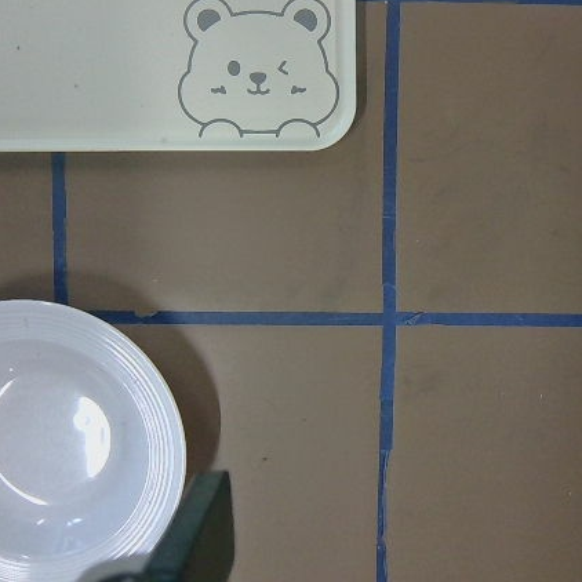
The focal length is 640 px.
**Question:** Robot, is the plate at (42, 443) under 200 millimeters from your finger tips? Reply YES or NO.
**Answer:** NO

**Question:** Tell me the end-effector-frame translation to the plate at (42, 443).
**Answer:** left: 264 millimeters, down: 122 millimeters, forward: 309 millimeters

